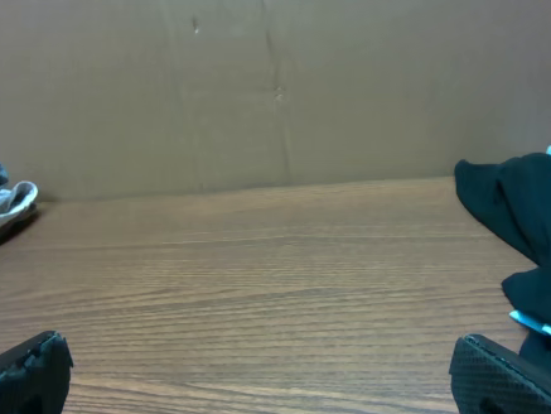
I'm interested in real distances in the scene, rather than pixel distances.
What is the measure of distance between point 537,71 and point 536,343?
1.303 ft

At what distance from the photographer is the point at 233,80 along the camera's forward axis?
0.59 metres

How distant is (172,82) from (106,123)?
0.14 m

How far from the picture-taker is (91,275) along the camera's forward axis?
19.13 inches

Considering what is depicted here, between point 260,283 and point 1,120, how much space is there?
1.819ft

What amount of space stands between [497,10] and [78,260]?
621 millimetres

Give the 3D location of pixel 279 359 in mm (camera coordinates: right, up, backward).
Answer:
(3, -124, -333)

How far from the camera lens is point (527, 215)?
0.43m

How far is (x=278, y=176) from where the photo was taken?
0.66 metres

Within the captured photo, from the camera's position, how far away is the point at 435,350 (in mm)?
322

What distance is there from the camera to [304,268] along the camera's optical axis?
1.458 feet

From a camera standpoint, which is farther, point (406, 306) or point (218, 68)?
point (218, 68)

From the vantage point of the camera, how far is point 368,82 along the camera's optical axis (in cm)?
57.5

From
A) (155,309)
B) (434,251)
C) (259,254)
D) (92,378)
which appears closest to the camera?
(92,378)

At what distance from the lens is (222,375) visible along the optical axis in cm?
32.6

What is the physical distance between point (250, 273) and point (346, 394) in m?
0.18

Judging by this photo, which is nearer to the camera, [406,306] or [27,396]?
[27,396]

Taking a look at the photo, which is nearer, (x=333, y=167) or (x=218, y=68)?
(x=218, y=68)

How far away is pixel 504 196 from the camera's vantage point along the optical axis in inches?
18.69

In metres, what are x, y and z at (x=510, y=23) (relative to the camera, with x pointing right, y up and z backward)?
(0.295, 0.231, -0.522)

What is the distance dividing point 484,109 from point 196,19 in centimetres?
41.8

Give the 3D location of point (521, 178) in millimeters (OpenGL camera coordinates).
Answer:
(280, 32, -474)

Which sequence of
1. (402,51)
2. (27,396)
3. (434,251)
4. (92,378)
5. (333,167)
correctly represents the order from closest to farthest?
(27,396), (92,378), (434,251), (402,51), (333,167)
